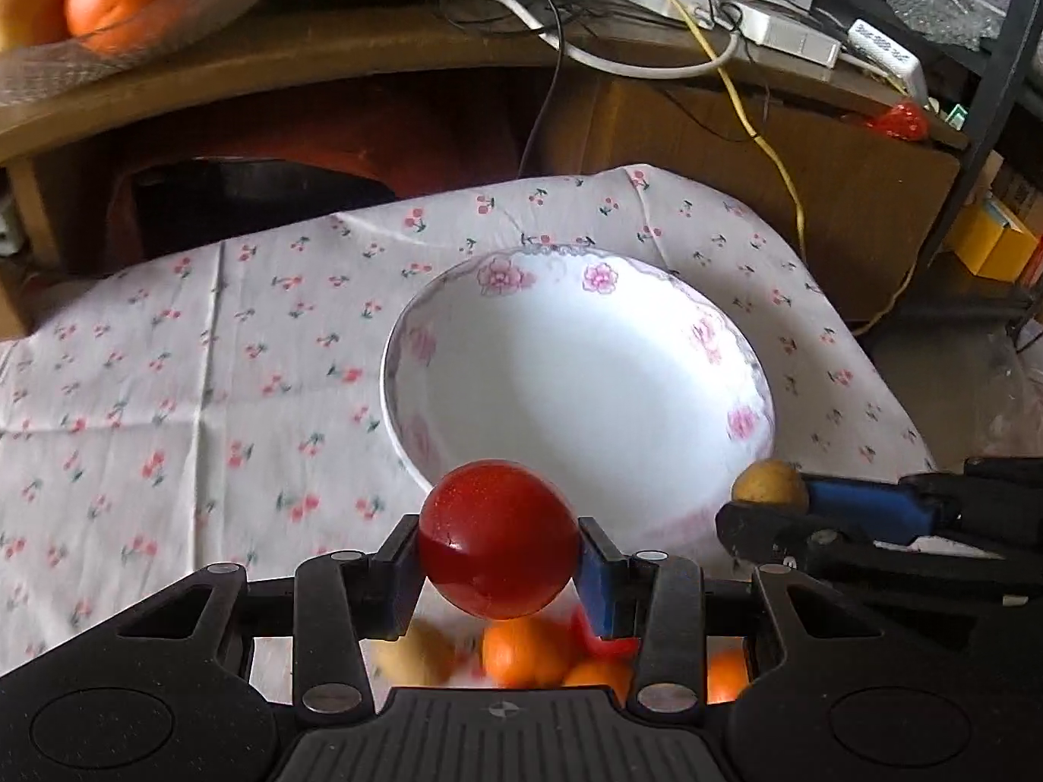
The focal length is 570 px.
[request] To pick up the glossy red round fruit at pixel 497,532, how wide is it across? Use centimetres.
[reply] Around 3.9 cm.
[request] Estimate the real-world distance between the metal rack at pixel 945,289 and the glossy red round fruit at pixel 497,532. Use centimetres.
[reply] Around 92.3 cm.
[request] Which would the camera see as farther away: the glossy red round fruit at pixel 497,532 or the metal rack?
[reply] The metal rack.
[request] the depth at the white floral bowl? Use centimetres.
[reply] Around 29.1 cm.
